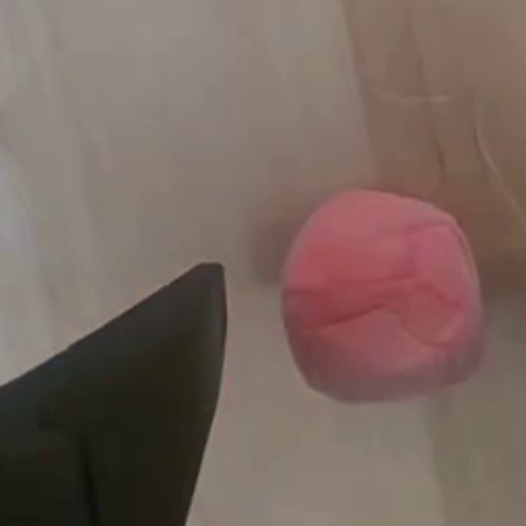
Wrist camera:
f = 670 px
Question: Am I right that the pink ball is wider than 6 centimeters?
[A] Yes [B] No
Answer: B

Question: Let me know the depth of the pink ball.
[A] 8.6 centimeters [B] 5.2 centimeters [C] 14.3 centimeters [D] 23.8 centimeters
Answer: A

